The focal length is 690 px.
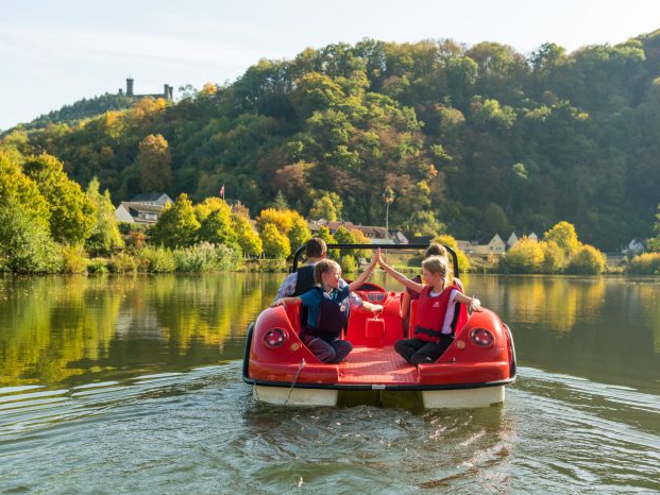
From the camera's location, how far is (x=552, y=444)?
231 inches

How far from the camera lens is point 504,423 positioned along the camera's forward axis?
21.5 feet

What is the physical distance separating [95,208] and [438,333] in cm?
4284

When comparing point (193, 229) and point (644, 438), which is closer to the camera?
point (644, 438)

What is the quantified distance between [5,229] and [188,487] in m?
35.6

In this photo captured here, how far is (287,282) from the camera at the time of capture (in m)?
8.05

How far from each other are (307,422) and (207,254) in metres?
47.2

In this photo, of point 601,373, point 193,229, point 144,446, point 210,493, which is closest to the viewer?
point 210,493

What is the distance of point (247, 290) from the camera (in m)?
30.5

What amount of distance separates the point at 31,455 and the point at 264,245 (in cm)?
6412

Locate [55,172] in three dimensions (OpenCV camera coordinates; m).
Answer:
(-18.25, -4.98, 46.35)

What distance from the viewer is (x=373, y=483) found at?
186 inches

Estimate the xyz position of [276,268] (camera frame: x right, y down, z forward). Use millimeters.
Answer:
(-4709, 1839, 61565)

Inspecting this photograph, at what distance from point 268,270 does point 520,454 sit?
5515 centimetres

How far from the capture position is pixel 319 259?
802 centimetres

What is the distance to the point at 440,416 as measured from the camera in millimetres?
6649

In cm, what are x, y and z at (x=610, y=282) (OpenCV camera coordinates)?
(2319, 286, 5725)

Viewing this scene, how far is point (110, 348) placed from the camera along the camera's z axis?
38.1 ft

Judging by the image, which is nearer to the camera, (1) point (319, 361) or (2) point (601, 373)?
(1) point (319, 361)

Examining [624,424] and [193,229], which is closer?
[624,424]

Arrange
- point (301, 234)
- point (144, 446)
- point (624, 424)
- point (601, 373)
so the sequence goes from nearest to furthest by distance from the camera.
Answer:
point (144, 446), point (624, 424), point (601, 373), point (301, 234)

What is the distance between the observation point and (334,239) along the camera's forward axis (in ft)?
252

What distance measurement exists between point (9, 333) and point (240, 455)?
961 centimetres
